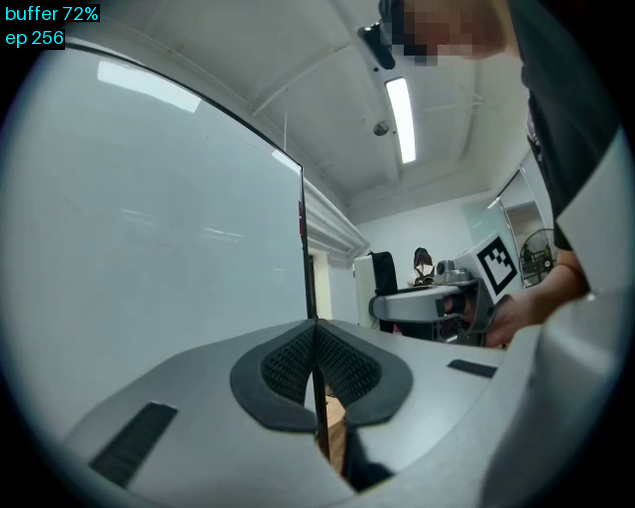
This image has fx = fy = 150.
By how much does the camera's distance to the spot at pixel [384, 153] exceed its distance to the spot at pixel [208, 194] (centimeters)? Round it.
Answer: 206 cm farther.
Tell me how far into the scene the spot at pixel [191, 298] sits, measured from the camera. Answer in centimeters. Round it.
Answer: Depth: 19 cm.
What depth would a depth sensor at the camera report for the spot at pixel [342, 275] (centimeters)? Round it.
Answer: Somewhere near 328 cm.
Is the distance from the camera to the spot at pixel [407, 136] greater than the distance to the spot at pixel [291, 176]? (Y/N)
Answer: Y
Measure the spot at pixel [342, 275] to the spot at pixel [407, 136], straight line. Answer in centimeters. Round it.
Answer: Somewhere around 277 cm.
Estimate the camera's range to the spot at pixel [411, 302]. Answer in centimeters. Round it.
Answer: 13 cm.
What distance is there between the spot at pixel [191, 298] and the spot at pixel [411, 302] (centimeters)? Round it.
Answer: Close to 30 cm.
